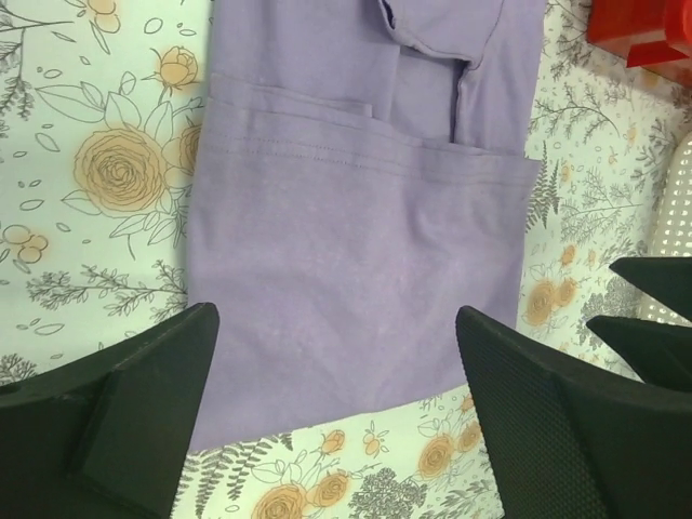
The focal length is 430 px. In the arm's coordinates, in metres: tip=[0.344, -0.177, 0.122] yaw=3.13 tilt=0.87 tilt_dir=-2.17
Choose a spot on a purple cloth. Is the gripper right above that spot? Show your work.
Purple cloth: pixel (363, 175)
Going straight down, the gripper lands at: (233, 266)
Error right in the image: about 0.084 m
Error up in the image: about 0.050 m
Image right, in the arm's axes = (cos(yaw), sin(yaw)) = (cos(3.13), sin(3.13)) = (-1.000, 0.012)
Image up, in the arm's axes = (-sin(yaw), cos(yaw)) = (-0.012, -1.000)
Move = error right * image right + error up * image up = 0.084 * (-1.000, 0.012) + 0.050 * (-0.012, -1.000) = (-0.085, -0.049) m
New position = tip + move = (0.344, -0.177) + (-0.085, -0.049) = (0.259, -0.226) m
Length of the move = sqrt((-0.085)^2 + (-0.049)^2) = 0.098 m
Lined up (within 0.02 m)? 0.098 >= 0.02, so no
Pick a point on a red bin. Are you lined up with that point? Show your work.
Red bin: pixel (647, 32)
Going straight down, the gripper lands at: (233, 266)
Error right in the image: about 0.308 m
Error up in the image: about 0.160 m
Image right, in the arm's axes = (cos(yaw), sin(yaw)) = (cos(3.13), sin(3.13)) = (-1.000, 0.012)
Image up, in the arm's axes = (-sin(yaw), cos(yaw)) = (-0.012, -1.000)
Move = error right * image right + error up * image up = 0.308 * (-1.000, 0.012) + 0.160 * (-0.012, -1.000) = (-0.310, -0.156) m
New position = tip + move = (0.344, -0.177) + (-0.310, -0.156) = (0.034, -0.333) m
Length of the move = sqrt((-0.310)^2 + (-0.156)^2) = 0.347 m
Lined up (within 0.02 m)? 0.347 >= 0.02, so no
